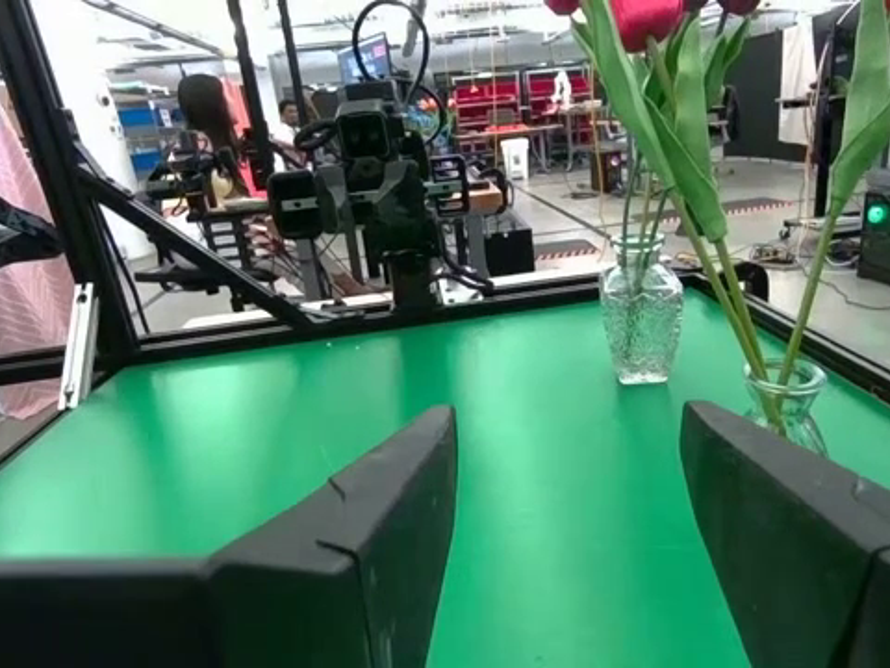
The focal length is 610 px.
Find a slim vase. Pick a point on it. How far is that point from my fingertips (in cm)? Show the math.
Where the fingertips would meet: pixel (561, 436), depth ~ 10.9 cm
Slim vase: pixel (638, 284), depth ~ 53.3 cm
Forward = object depth - fingertip depth = 53.3 - 10.9 = 42.4 cm
Right of the fingertips ~ 10.9 cm
Down from the fingertips ~ -6.1 cm
Total distance = sqrt(forward**2 + right**2 + down**2) = sqrt(42.4**2 + 10.9**2 + (-6.1)**2) = 44.2 cm
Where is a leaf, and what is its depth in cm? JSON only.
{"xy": [861, 151], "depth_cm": 29.0}
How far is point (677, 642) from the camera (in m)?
0.291
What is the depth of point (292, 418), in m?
0.568
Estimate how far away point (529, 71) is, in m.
4.891
